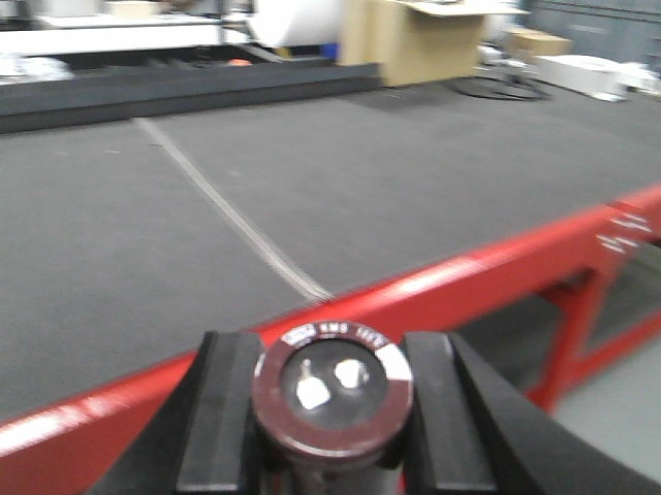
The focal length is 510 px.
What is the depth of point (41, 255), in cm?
69.4
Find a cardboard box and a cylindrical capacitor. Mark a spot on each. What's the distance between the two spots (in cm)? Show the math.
Cardboard box: pixel (420, 41), depth ≈ 136.2 cm
Cylindrical capacitor: pixel (334, 382), depth ≈ 9.4 cm
Offset across the image ≈ 58.4 cm
Depth offset = 136.2 - 9.4 = 126.8 cm
Straight-line distance = √(offset across the image² + depth offset²) = √(58.4² + 126.8²) = 139.6 cm
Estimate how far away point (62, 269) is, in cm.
66.2
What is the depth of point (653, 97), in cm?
152.8
